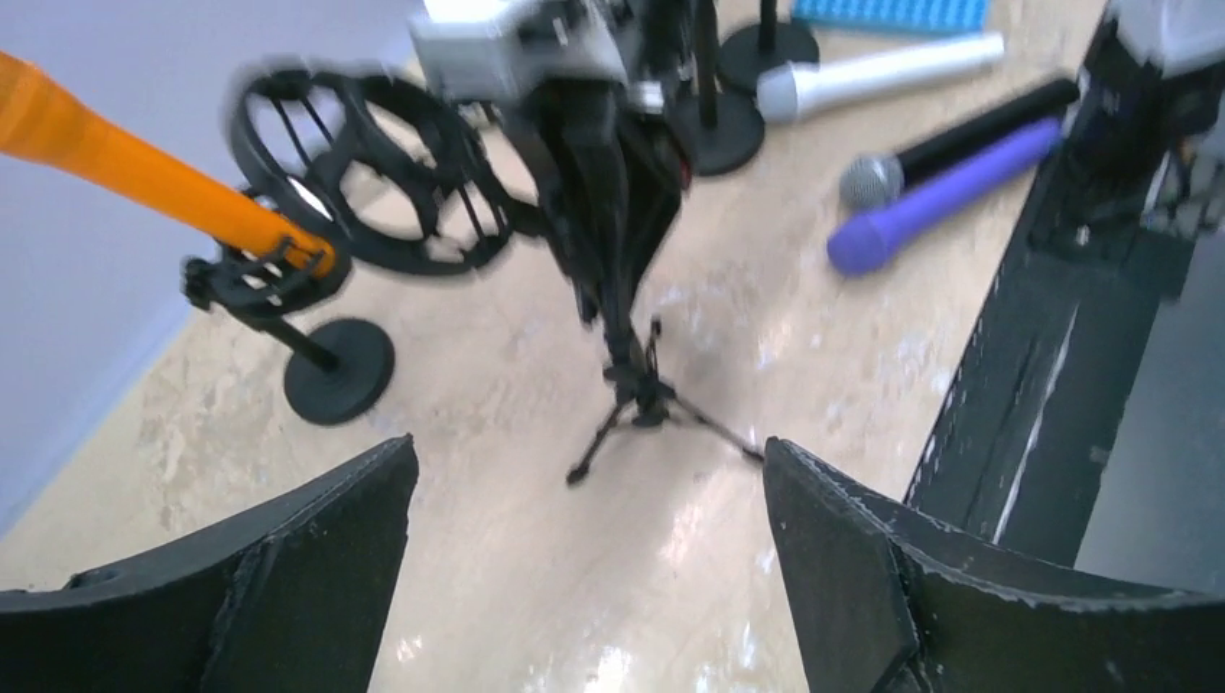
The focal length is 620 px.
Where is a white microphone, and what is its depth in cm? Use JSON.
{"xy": [802, 87], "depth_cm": 58.1}
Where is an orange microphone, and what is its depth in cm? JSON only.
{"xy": [57, 136], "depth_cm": 30.7}
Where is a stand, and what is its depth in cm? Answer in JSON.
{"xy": [767, 44], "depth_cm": 63.4}
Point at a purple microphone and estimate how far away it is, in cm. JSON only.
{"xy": [879, 231], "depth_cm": 50.4}
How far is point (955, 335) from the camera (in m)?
0.508
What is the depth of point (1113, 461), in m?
0.441
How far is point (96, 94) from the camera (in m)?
0.547
